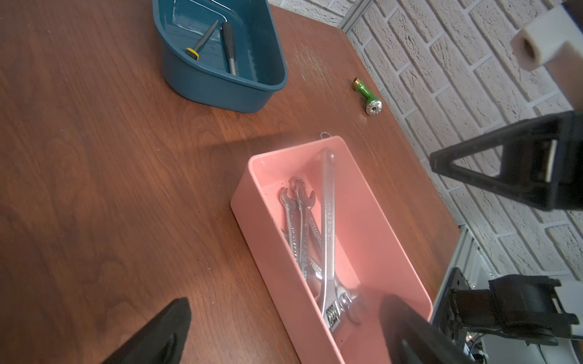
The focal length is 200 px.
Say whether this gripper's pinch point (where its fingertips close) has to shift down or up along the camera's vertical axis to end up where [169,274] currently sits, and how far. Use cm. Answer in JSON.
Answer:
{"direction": "down", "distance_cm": 2.8}

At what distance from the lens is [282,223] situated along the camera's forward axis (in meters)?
0.269

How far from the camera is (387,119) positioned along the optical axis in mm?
594

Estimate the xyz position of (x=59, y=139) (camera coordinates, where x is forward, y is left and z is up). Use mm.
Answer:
(181, 204, 37)

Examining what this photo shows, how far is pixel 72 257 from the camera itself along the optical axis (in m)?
0.158

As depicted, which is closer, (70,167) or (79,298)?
(79,298)

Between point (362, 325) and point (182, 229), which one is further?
point (362, 325)

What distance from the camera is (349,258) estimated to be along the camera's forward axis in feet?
1.003

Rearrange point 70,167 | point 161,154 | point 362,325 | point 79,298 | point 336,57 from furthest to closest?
point 336,57 → point 362,325 → point 161,154 → point 70,167 → point 79,298

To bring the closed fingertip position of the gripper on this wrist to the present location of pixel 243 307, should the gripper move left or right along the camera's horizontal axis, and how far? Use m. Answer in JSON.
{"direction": "left", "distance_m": 0.047}

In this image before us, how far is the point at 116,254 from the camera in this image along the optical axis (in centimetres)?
17.3

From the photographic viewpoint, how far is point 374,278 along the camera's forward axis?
11.33 inches

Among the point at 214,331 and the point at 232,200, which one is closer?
the point at 214,331

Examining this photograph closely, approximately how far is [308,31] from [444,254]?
629mm

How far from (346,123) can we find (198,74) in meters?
0.324

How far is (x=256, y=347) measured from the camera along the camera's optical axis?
0.661 feet

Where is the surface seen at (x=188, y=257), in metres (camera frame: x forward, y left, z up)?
(0.200, 0.098, -0.067)

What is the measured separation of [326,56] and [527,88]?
0.485m

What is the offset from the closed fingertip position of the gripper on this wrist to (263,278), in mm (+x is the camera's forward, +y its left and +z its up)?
(130, 28, -47)

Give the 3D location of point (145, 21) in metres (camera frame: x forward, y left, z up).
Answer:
(0.273, 0.192, 0.205)

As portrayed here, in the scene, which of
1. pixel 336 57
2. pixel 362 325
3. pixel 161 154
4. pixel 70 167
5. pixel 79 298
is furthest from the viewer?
pixel 336 57

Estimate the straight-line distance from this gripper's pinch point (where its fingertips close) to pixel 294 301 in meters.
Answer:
0.108

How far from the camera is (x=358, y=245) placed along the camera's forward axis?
0.966 ft

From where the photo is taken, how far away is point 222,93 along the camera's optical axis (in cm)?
25.9

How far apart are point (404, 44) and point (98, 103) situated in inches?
29.95

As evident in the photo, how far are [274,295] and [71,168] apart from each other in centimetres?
21.9

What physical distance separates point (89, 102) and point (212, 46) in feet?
0.614
